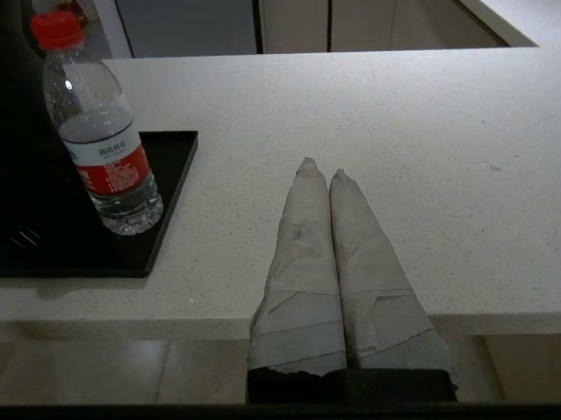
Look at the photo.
What's the camera depth reading for the surface at (93, 280)? No need to be exact. approx. 363 mm
Kindly provide the distance between the surface at (93, 280) and the surface at (76, 47). No need to be exact. approx. 205 mm
Find the distance between the surface at (250, 235) and the camera. No need to be exact. approx. 392 mm
Which one's further back, the surface at (165, 21) or the surface at (179, 329)? the surface at (165, 21)
Estimate the camera's range to the surface at (520, 145). No need to be exact. approx. 478 mm
How distant is the surface at (400, 45) from the surface at (165, 21)? No need to be exact. approx. 1097 mm
Measure the straight-line distance from the surface at (179, 329) to the surface at (250, 235). No need to be exact. approx. 115 mm
